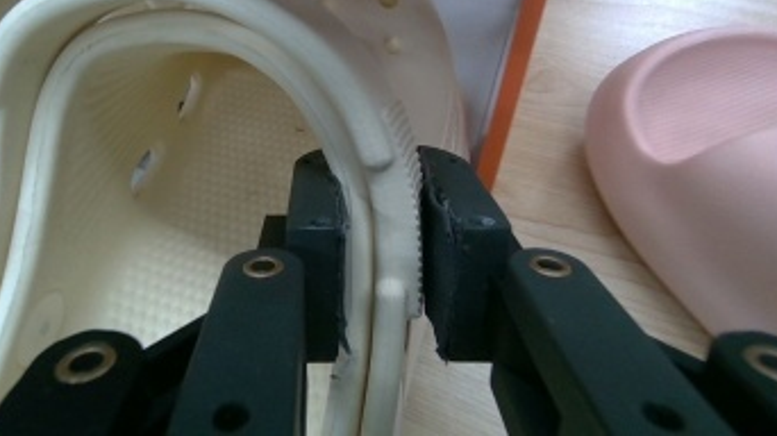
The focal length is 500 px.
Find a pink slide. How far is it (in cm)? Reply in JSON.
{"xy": [705, 116], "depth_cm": 17.3}
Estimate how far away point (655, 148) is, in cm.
15.9
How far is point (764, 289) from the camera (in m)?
0.136
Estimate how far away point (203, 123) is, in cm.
17.2
